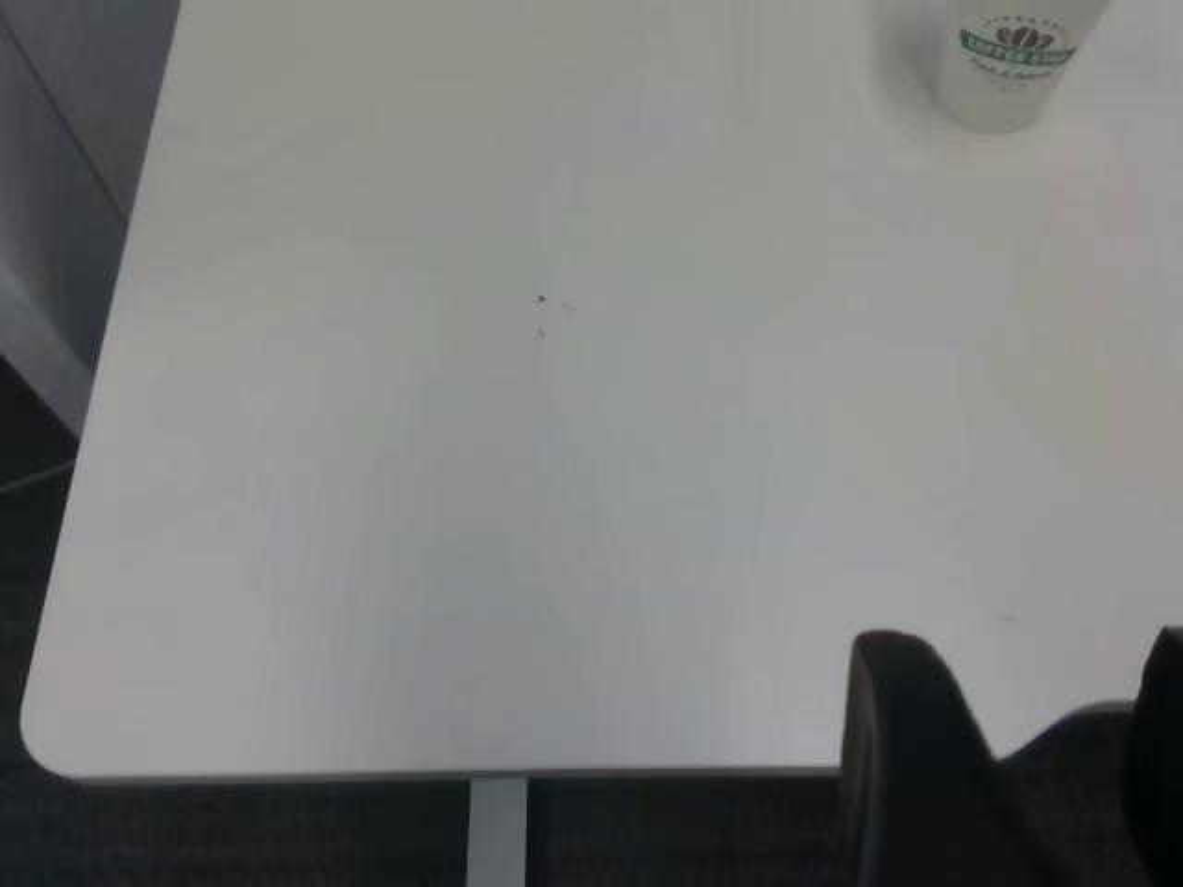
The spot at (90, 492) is 0.0 inches above the table.
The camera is 18.6 inches above the table.
